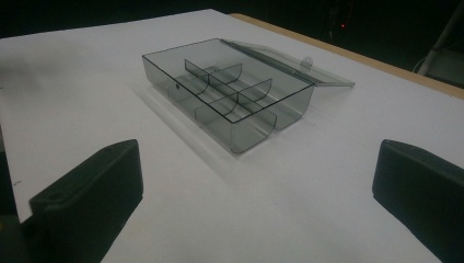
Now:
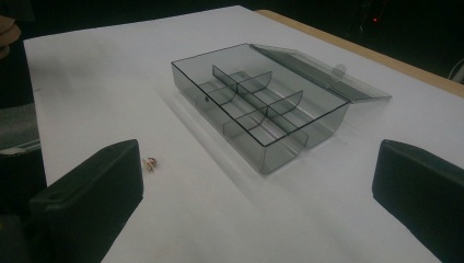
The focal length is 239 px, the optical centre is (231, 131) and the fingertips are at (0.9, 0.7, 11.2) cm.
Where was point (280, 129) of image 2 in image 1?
[251, 114]
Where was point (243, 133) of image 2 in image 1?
[216, 118]
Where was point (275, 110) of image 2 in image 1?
[245, 96]
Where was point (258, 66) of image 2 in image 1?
[229, 59]
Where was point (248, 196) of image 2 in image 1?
[221, 175]
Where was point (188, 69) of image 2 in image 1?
[160, 62]
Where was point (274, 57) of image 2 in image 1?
[243, 49]
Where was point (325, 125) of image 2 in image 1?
[292, 108]
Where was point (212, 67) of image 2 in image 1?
[184, 61]
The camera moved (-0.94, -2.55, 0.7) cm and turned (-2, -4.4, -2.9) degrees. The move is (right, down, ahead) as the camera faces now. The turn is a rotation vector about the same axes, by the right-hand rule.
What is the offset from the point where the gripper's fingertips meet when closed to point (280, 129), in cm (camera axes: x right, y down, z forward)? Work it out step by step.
Same point in image 1: (251, 114)
Lens distortion: small
Without the rotation = (251, 114) rotated by (2, 4.4, 2.9) degrees = (271, 107)
Disparity in y = 107 − 129 = -22 px
Pixels from centre = 107 − 131 = -24 px
Depth = (focal length × move down − pixels from centre × move ahead) / disparity = (239 × (-2.55) − (-24) × 0.7) / (-22) = (-609.45 − (-16.8)) / (-22) = -592.65 / (-22) = 26.9 cm
Right of the camera = (x − centre x) × depth / focal length = (280 − 231) × 26.9 / 239 = 5.5 cm
Down from the camera = (y − centre y) × depth / focal length = (129 − 131) × 26.9 / 239 = -0.2 cm
Offset = (right, down, depth) − fingertips = (5.5, -0.2, 26.9) − (0.9, 0.7, 11.2) = (4.6, -0.9, 15.7) cm
Would closing now pinch that exact spot? no
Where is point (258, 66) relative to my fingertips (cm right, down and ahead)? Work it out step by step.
Same point in image 1: (229, 59)
Lens distortion: small
Without the rotation = (229, 59) rotated by (2, 4.4, 2.9) degrees = (251, 50)
Disparity in y = 50 − 66 = -16 px
Pixels from centre = 50 − 131 = -81 px
Depth = (focal length × move down − pixels from centre × move ahead) / disparity = (239 × (-2.55) − (-81) × 0.7) / (-16) = (-609.45 − (-56.7)) / (-16) = -552.75 / (-16) = 34.5 cm
Right of the camera = (x − centre x) × depth / focal length = (258 − 231) × 34.5 / 239 = 3.9 cm
Down from the camera = (y − centre y) × depth / focal length = (66 − 131) × 34.5 / 239 = -9.4 cm
Offset = (right, down, depth) − fingertips = (3.9, -9.4, 34.5) − (0.9, 0.7, 11.2) = (3.0, -10.1, 23.3) cm
Would closing now pinch that exact spot? no
